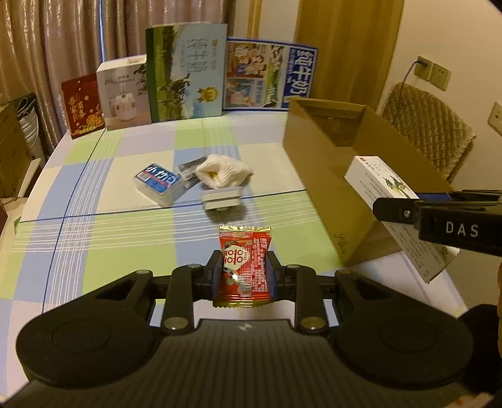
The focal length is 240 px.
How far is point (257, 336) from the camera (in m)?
0.056
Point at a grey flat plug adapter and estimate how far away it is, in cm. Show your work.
Position in the image: (222, 198)
Edge pixels: (201, 200), (241, 196)
Size in pixels = √((241 − 201)² + (200 − 196)²) = 40 px
Real size ≈ 6.1 cm
Depth = focal length × real size ÷ size in pixels = 240 × 6.1 ÷ 40 = 36.6 cm
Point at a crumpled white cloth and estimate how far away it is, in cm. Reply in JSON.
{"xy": [224, 171], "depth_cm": 39.6}
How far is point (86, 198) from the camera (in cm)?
38.3
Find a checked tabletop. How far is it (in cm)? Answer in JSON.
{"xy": [104, 238], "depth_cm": 32.8}
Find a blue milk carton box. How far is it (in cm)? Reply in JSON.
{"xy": [271, 78], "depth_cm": 63.2}
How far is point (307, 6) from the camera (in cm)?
55.3
